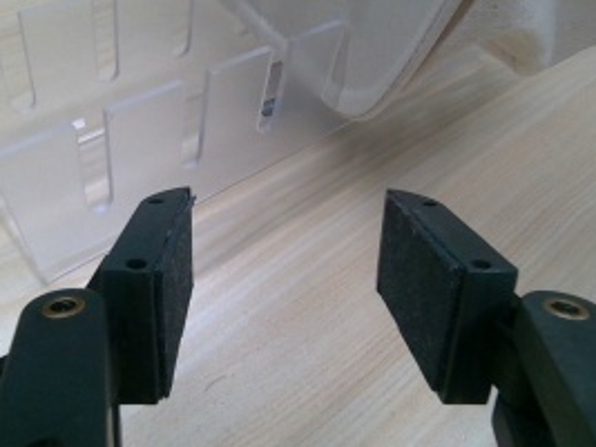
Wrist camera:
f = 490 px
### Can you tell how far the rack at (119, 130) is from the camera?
Approximately 150mm.

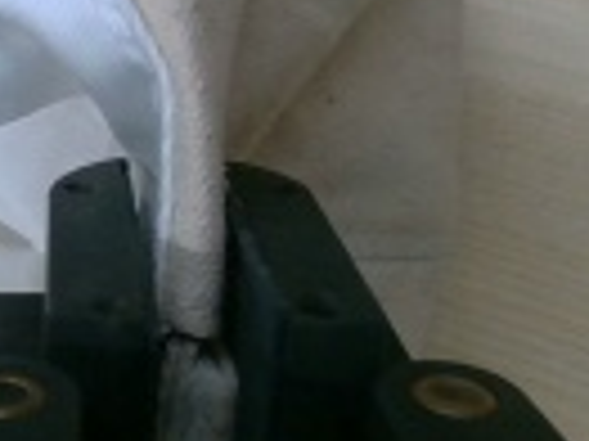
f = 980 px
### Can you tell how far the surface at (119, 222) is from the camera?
Approximately 93mm.

